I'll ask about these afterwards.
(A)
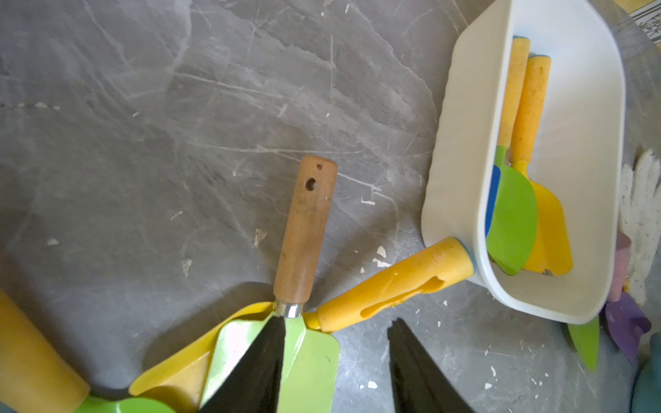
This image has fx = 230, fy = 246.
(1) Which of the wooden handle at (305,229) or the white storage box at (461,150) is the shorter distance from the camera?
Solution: wooden handle
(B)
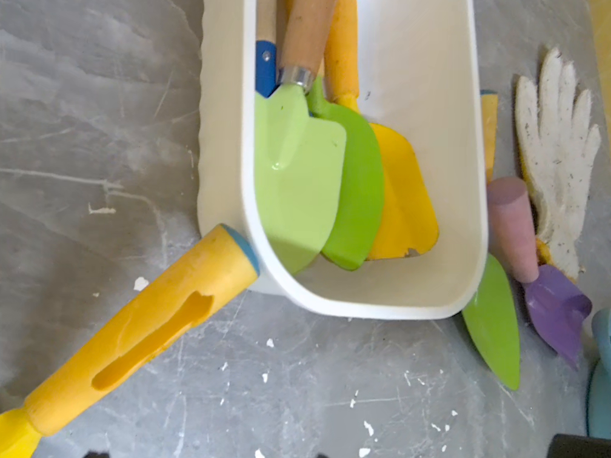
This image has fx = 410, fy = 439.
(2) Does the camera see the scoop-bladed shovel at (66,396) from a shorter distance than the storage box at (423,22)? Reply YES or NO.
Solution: YES
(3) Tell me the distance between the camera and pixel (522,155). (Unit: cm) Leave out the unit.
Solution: 45.1
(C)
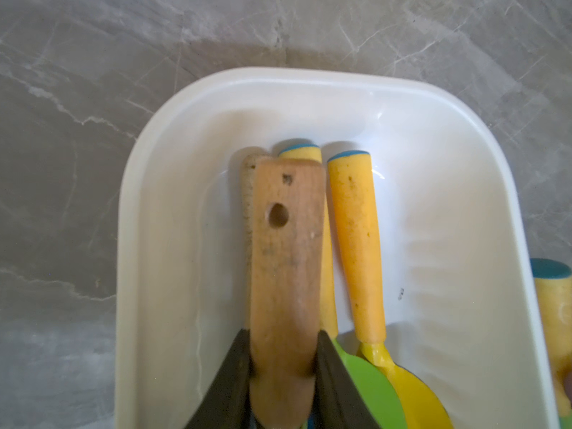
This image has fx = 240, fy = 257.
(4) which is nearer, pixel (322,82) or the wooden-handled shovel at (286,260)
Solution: wooden-handled shovel at (286,260)
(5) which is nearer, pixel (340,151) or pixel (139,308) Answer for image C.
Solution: pixel (139,308)
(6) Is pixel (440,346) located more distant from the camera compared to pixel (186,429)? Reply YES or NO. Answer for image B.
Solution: YES
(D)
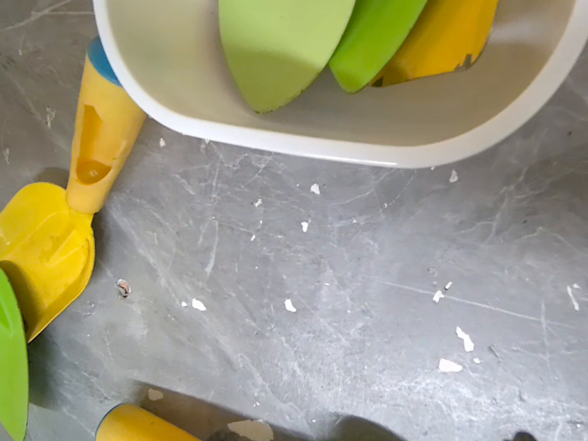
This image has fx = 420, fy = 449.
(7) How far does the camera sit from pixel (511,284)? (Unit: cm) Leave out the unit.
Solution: 16.8
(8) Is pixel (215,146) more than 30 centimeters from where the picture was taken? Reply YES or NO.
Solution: NO
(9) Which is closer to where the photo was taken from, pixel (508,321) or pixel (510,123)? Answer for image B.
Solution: pixel (508,321)
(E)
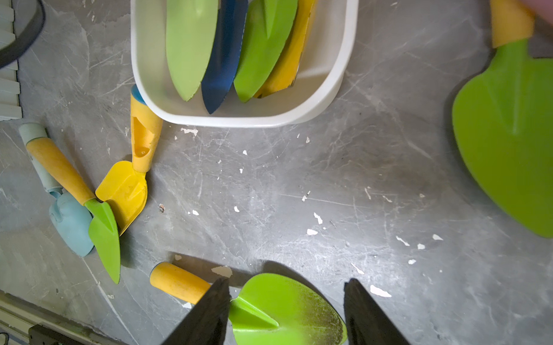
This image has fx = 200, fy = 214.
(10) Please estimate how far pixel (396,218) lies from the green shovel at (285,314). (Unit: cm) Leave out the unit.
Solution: 12.2
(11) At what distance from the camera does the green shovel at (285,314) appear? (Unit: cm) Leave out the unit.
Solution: 17.7
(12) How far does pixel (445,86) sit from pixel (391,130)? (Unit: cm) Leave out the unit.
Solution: 4.4
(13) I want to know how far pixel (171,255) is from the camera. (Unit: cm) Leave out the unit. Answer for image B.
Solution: 19.7
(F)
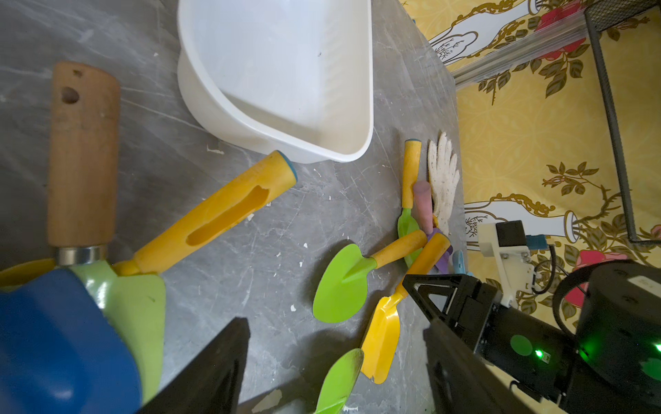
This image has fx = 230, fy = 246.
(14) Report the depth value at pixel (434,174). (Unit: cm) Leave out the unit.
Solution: 47.3
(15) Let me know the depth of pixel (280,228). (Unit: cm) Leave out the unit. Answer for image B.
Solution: 21.8
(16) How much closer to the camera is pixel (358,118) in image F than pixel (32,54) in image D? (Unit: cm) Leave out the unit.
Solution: 4.1
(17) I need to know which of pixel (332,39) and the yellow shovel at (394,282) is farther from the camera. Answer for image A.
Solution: pixel (332,39)
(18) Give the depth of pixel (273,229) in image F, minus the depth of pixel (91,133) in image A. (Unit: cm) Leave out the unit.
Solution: 8.8
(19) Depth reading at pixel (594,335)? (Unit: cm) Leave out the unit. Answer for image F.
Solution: 15.9
